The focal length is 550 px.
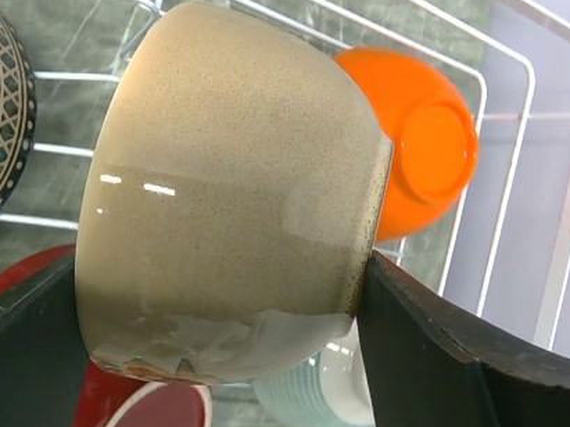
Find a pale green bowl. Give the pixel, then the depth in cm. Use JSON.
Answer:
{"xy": [325, 383], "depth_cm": 27.9}

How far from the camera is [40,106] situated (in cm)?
25.8

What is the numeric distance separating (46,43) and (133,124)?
174 millimetres

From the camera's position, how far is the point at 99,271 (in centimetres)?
11.7

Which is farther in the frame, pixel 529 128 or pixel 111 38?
pixel 529 128

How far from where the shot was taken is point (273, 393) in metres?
0.293

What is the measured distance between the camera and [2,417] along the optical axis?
90mm

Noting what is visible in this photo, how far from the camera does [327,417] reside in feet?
0.946

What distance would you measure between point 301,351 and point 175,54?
0.077 metres

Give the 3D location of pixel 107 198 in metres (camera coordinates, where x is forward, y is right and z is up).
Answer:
(0.115, -0.038, 0.003)

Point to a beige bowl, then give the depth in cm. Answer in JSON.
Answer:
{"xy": [235, 182], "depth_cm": 11.9}

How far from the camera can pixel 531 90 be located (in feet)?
1.027

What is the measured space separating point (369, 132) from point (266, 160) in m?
0.028

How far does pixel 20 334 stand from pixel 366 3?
12.26 inches

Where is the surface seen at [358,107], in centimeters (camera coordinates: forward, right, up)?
(13.4, 1.8, 2.6)

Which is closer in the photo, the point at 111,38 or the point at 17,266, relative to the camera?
the point at 17,266

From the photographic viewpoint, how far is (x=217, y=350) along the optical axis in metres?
0.127

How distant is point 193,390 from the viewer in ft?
0.664

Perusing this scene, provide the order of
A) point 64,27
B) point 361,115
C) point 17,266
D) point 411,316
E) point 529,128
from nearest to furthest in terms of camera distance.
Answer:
point 411,316 < point 361,115 < point 17,266 < point 64,27 < point 529,128
